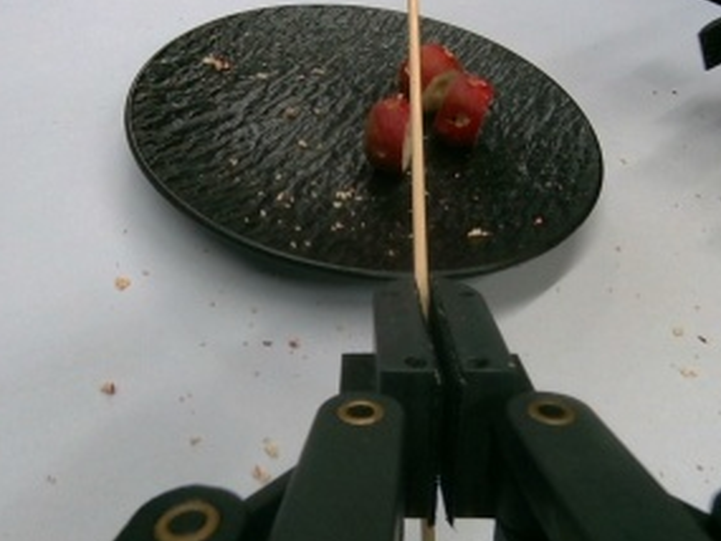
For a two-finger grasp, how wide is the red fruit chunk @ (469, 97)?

0.7 in

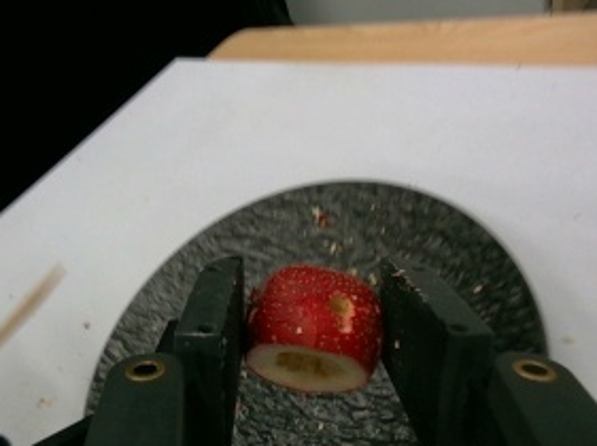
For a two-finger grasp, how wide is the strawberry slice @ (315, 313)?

1.0 in

